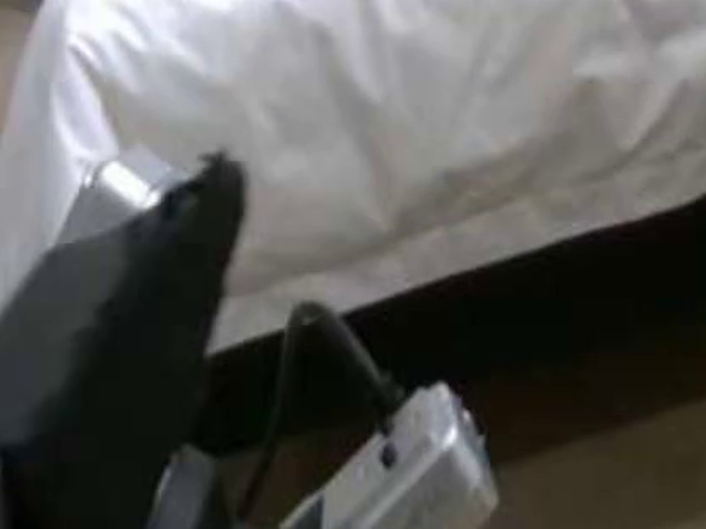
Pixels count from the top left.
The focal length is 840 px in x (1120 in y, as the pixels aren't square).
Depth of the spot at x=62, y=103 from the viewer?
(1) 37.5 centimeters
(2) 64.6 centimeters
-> (2) 64.6 centimeters
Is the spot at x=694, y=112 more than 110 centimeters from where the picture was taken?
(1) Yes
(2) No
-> (2) No
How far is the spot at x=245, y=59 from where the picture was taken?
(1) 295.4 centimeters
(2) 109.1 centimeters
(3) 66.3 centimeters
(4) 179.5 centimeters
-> (3) 66.3 centimeters
